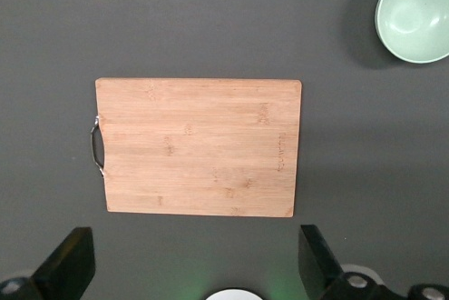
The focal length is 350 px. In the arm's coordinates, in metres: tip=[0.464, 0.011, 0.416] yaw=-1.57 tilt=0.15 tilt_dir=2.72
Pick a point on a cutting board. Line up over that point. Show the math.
Cutting board: at (199, 146)
Where the gripper would land: (229, 96)
Error right in the picture ≈ -0.051 m
Error up in the picture ≈ -0.085 m
Picture right, in the arm's axes = (cos(yaw), sin(yaw)) = (cos(-1.57), sin(-1.57)) = (0.001, -1.000)
Picture up, in the arm's axes = (-sin(yaw), cos(yaw)) = (1.000, 0.001)
Move = error right · picture right + error up · picture up = -0.051 · (0.001, -1.000) + (-0.085) · (1.000, 0.001) = (-0.085, 0.051) m
Target = tip + move = (0.464, 0.011) + (-0.085, 0.051) = (0.379, 0.062) m
Distance to move = √((-0.085)² + 0.051²) = 0.099 m
Lined up already (within 0.02 m)? 0.099 ≥ 0.02, so no
